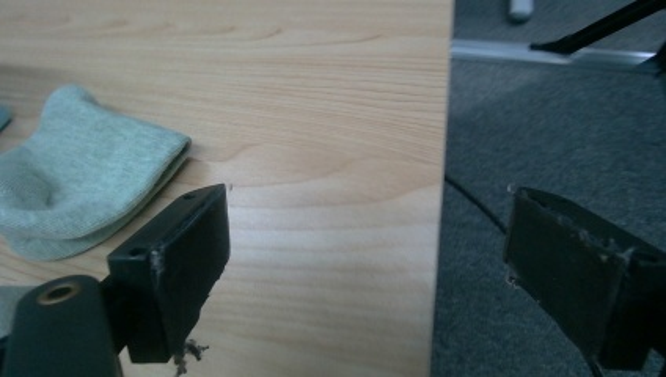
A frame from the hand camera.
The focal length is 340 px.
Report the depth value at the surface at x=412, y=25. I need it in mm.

217

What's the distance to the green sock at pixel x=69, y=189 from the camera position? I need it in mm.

155

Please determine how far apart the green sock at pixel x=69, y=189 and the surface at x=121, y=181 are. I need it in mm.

26

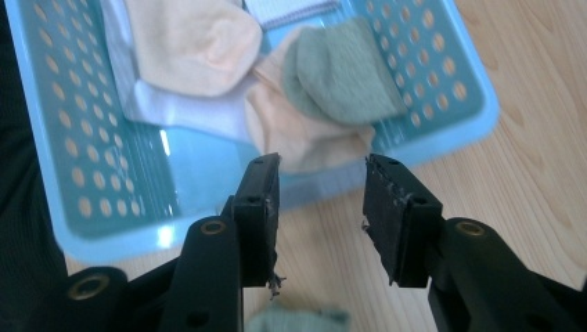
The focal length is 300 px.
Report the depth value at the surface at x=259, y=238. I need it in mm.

76

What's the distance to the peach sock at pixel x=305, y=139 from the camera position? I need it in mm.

197

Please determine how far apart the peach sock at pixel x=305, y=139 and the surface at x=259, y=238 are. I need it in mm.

128

